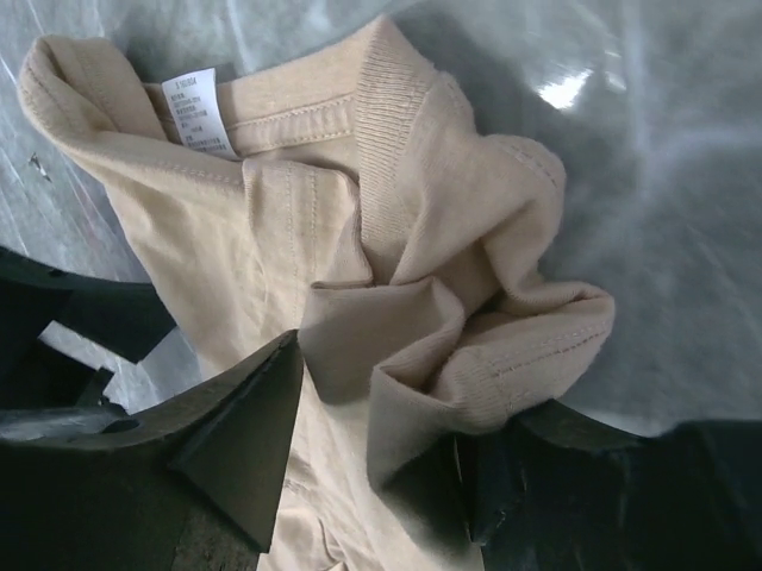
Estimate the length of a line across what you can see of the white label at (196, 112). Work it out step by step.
True size ≈ 2.7 cm
Edge pixels: (186, 74), (207, 152)
Apparent size = √((207 − 186)² + (152 − 74)²) = 81 px
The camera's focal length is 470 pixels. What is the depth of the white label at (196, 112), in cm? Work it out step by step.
Depth = focal length × true size ÷ apparent size = 470 × 2.7 ÷ 81 = 15.7 cm
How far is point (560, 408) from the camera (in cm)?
8.5
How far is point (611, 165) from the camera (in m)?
0.10
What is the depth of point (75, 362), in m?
0.27
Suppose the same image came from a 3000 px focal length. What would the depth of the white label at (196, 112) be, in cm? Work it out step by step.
Depth = focal length × true size ÷ apparent size = 3000 × 2.7 ÷ 81 = 100.0 cm
